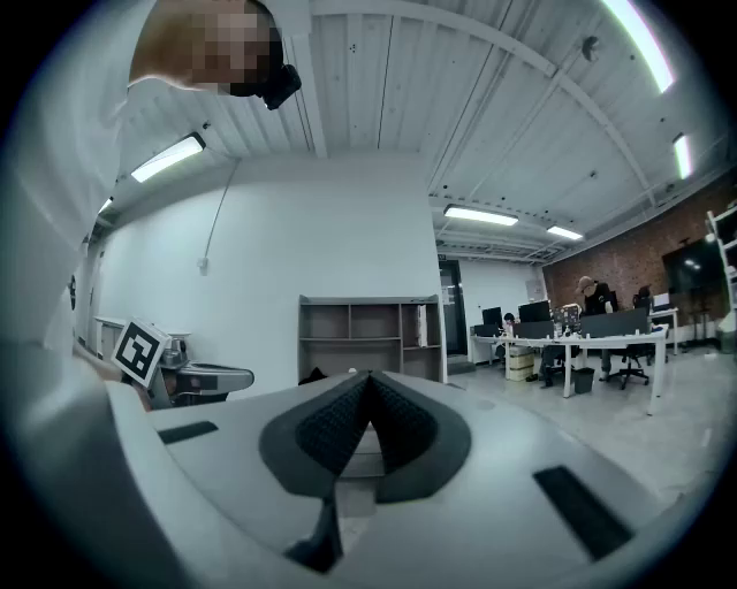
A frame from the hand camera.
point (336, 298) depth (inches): 47.7
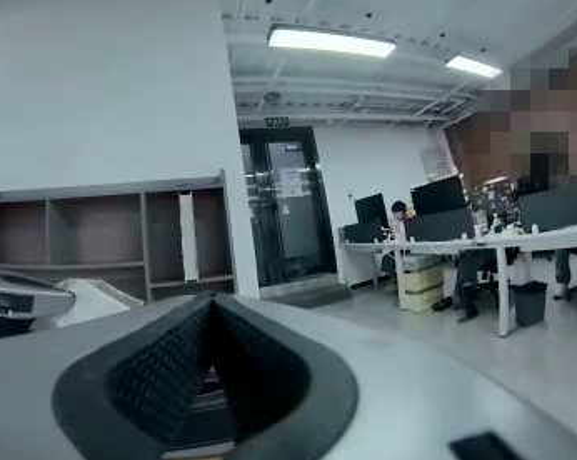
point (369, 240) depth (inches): 136.0
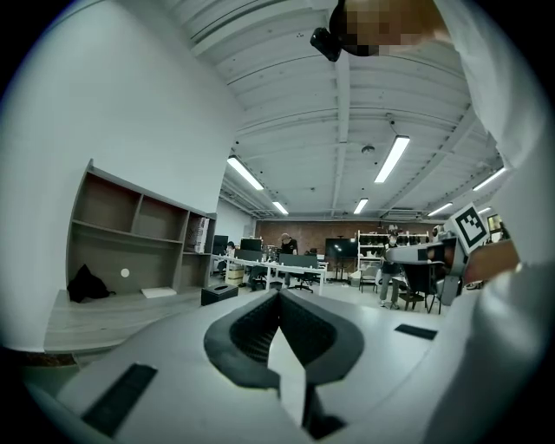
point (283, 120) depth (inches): 67.0
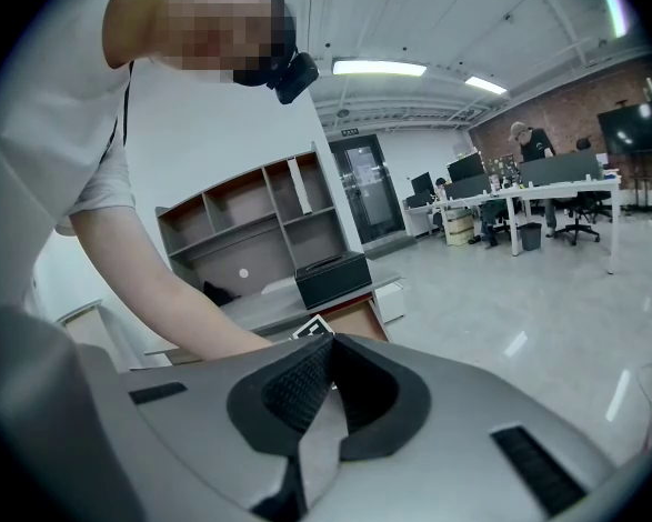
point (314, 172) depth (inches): 32.4
